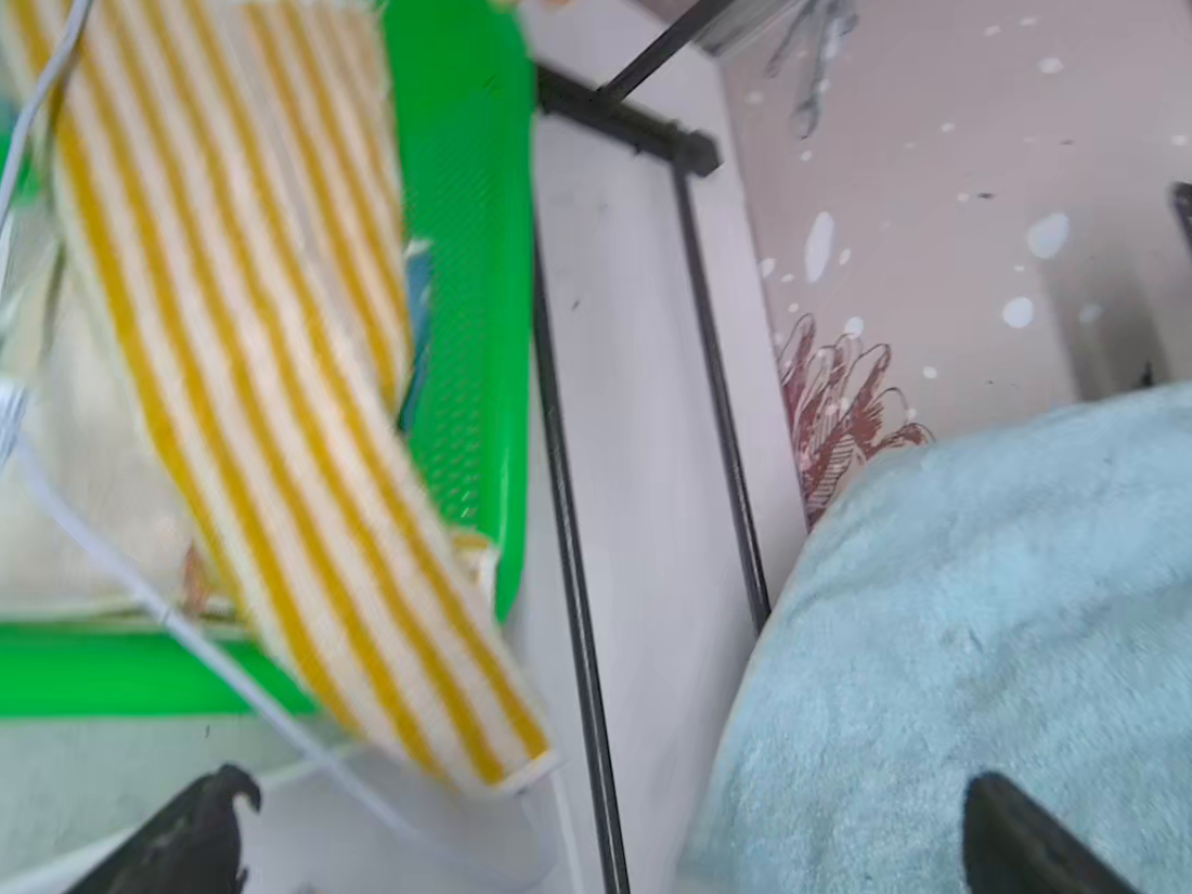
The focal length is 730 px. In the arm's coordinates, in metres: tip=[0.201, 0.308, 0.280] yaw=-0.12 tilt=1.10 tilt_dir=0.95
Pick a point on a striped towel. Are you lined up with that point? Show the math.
Striped towel: at (178, 180)
Going straight down, the gripper lands at: (107, 773)
Error right in the image ≈ -0.041 m (measured parallel to the ground, though from here the point appears right of the landing spot)
Error up in the image ≈ 0.198 m
Image right, in the arm's axes = (cos(yaw), sin(yaw)) = (cos(-0.12), sin(-0.12)) = (0.993, -0.120)
Image up, in the arm's axes = (-sin(yaw), cos(yaw)) = (0.120, 0.993)
Move = error right × image right + error up × image up = -0.041 × (0.993, -0.120) + 0.198 × (0.120, 0.993) = (-0.017, 0.202) m
New position = tip + move = (0.201, 0.308) + (-0.017, 0.202) = (0.184, 0.510) m
Distance to move = √((-0.017)² + 0.202²) = 0.203 m
Lined up (within 0.02 m)? 0.203 ≥ 0.02, so no
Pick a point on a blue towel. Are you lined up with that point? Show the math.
Blue towel: at (1131, 600)
Going straight down, the gripper lands at: (107, 773)
Error right in the image ≈ 0.337 m
Error up in the image ≈ 0.070 m
Image right, in the arm's axes = (cos(yaw), sin(yaw)) = (cos(-0.12), sin(-0.12)) = (0.993, -0.120)
Image up, in the arm's axes = (-sin(yaw), cos(yaw)) = (0.120, 0.993)
Move = error right × image right + error up × image up = 0.337 × (0.993, -0.120) + 0.070 × (0.120, 0.993) = (0.343, 0.029) m
New position = tip + move = (0.201, 0.308) + (0.343, 0.029) = (0.544, 0.337) m
Distance to move = √(0.343² + 0.029²) = 0.344 m
Lined up (within 0.02 m)? 0.344 ≥ 0.02, so no
